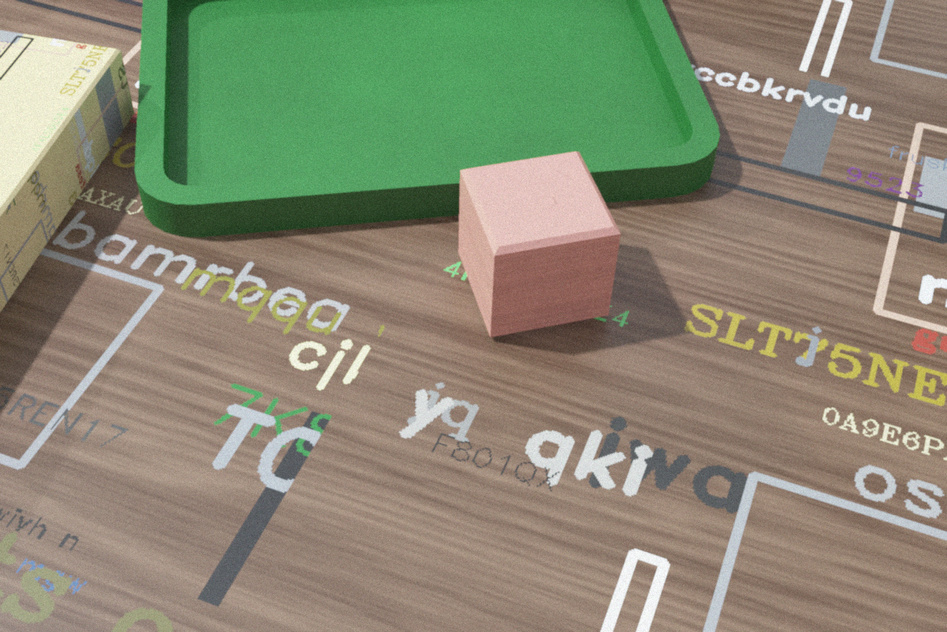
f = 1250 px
What's the depth of the point at (450, 428) in this frame? 27.7 cm.
What distance is there between the block at (536, 243) and the point at (450, 428)? 4.5 cm.
How much distance separates the camera from the block at (536, 243)? 27.6 cm.
